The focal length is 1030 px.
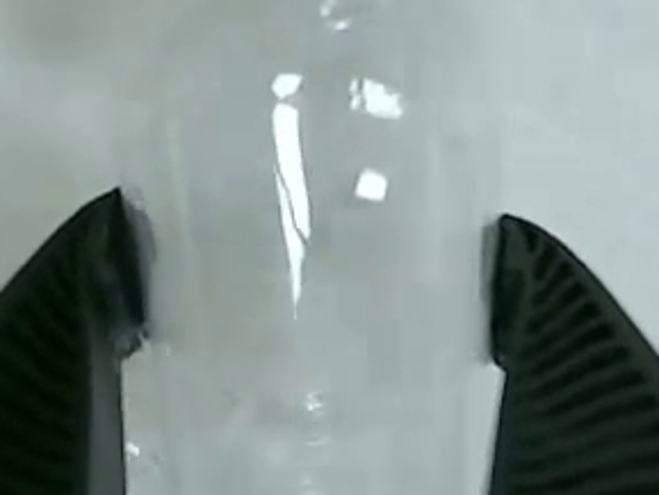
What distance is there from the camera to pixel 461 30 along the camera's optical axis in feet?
0.452

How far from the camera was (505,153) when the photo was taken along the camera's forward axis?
147mm

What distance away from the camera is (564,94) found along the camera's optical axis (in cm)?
14.2

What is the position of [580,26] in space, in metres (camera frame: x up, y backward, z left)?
(0.030, -0.137, -0.034)

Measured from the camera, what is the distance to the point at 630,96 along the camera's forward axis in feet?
0.466

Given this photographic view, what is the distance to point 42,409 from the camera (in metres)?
0.100

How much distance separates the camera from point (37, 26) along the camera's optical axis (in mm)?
137

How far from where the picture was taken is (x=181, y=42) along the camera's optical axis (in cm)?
13.7

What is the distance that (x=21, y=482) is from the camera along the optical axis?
0.092 metres

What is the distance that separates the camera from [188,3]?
13.5 cm
